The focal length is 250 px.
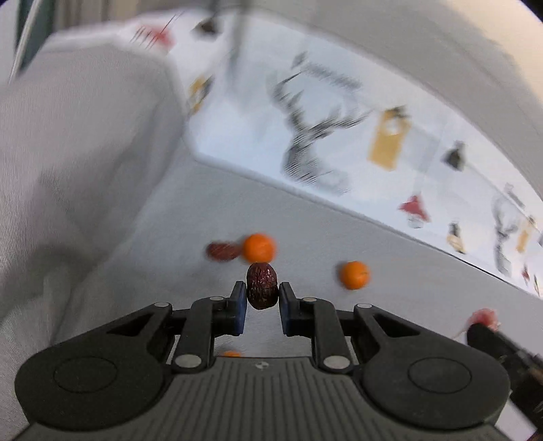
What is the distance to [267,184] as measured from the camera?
38.3 cm

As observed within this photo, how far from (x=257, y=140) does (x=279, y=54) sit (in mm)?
169

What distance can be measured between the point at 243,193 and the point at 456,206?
0.480 m

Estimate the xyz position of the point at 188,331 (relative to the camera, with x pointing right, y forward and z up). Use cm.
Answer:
(-2.5, 7.5, -3.5)

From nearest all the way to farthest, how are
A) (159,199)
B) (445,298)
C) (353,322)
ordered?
1. (353,322)
2. (159,199)
3. (445,298)

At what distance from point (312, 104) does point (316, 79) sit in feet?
0.160

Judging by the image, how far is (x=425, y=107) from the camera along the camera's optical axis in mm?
386

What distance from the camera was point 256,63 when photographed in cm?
38.1

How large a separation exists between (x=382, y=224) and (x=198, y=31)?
470mm

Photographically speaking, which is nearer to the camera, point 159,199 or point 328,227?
point 159,199

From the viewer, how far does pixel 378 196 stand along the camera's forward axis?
433 millimetres

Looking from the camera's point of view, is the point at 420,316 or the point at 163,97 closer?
the point at 163,97

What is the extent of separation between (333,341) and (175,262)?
0.228m

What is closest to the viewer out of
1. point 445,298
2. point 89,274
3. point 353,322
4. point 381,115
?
point 353,322

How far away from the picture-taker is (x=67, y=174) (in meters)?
0.144

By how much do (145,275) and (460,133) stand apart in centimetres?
62.5

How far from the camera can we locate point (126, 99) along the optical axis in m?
0.196

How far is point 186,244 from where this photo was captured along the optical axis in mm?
282

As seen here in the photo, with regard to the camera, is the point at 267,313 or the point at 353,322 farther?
the point at 267,313

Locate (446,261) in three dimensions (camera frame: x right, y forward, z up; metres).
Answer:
(0.364, 0.403, -0.069)

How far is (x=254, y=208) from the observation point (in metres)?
0.346

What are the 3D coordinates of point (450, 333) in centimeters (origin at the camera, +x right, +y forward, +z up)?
(30.9, 30.5, -17.8)

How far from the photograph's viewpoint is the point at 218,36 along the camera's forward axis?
35.0 centimetres
